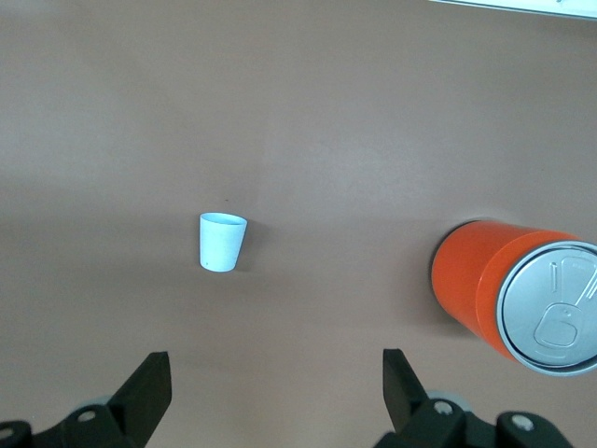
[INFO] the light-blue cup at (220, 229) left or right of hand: left
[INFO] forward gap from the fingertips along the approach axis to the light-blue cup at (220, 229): 0.399 metres
